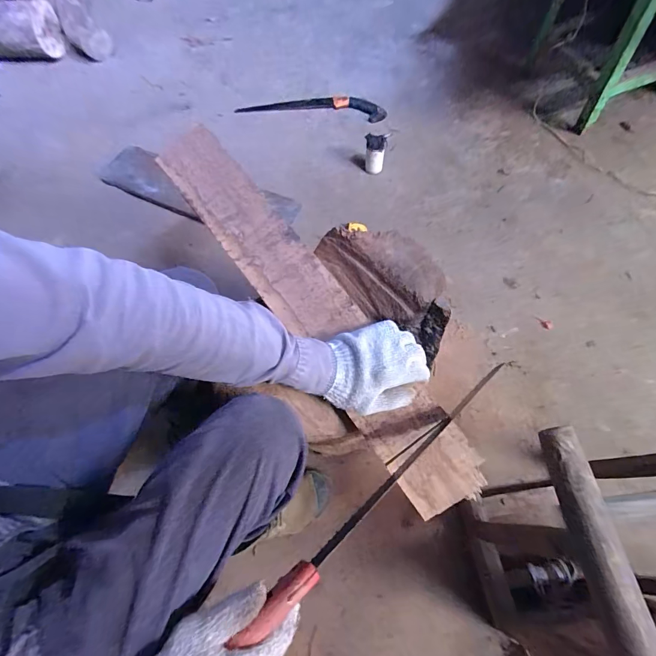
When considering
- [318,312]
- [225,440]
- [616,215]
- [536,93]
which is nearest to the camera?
[225,440]

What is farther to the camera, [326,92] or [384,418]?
[326,92]

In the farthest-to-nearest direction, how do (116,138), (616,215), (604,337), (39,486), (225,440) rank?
(116,138)
(616,215)
(604,337)
(39,486)
(225,440)

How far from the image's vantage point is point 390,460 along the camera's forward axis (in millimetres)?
466

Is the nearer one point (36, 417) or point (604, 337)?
point (36, 417)

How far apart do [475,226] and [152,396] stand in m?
0.953

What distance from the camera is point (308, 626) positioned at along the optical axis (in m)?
0.641

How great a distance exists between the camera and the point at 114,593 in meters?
0.295

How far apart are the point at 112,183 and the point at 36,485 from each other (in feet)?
3.541

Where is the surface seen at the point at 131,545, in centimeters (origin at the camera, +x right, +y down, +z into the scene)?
(-17.1, 19.0, 30.9)

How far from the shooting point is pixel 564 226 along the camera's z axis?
1004 mm

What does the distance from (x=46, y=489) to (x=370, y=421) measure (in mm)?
377

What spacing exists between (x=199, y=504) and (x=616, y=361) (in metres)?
0.956

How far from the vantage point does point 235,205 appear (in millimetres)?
622

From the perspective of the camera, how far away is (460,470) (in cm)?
44.5

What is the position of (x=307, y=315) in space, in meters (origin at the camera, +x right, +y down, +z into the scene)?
(-0.032, -0.020, 0.545)

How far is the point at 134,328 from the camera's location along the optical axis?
0.280 meters

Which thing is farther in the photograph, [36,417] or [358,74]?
[358,74]

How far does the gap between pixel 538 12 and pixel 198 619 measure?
5.583 ft

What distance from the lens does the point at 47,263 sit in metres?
0.243

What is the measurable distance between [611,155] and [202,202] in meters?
1.208

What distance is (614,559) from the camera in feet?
1.243

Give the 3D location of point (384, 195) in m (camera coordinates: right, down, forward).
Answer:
(0.172, -0.408, 1.089)
